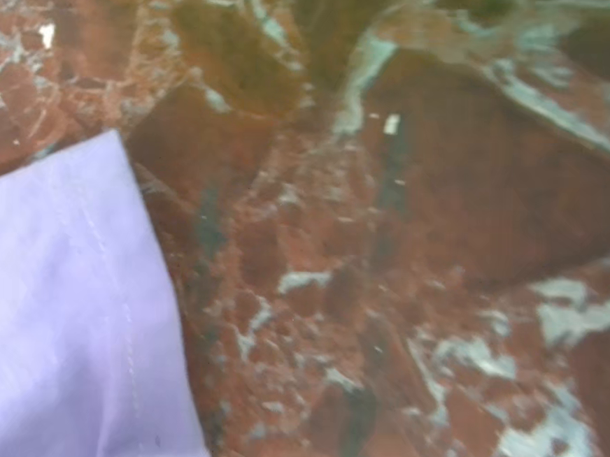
3D distance between point (112, 92) and point (24, 259) (cm): 5
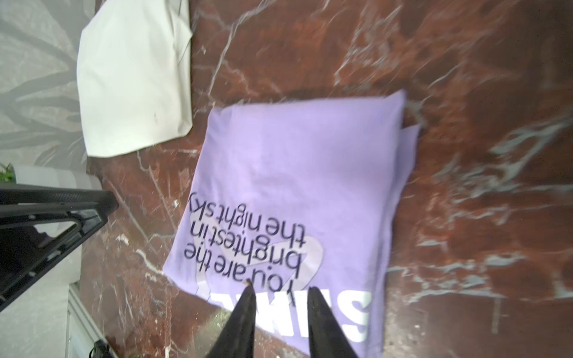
3D distance between point (300, 133) and point (488, 75) (cm): 12
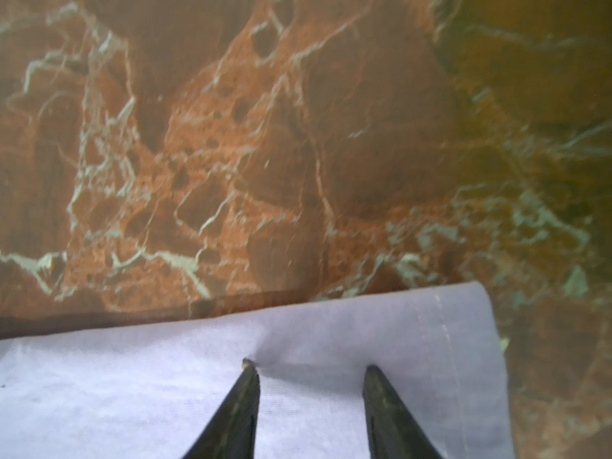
3D distance between point (437, 401) and point (102, 279) (cm): 15
